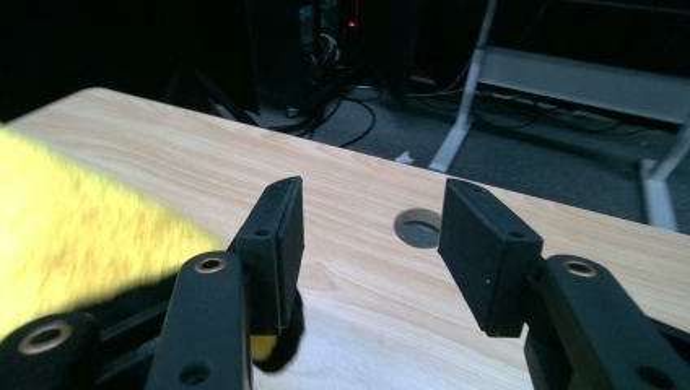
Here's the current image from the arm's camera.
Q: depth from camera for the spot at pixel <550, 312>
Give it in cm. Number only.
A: 6.3
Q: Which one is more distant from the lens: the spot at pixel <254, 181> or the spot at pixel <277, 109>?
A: spot at pixel <277, 109>
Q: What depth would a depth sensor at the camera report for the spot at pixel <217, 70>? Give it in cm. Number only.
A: 118.1
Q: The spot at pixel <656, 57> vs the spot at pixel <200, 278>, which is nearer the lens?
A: spot at pixel <200, 278>
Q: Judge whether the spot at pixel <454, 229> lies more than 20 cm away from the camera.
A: nope
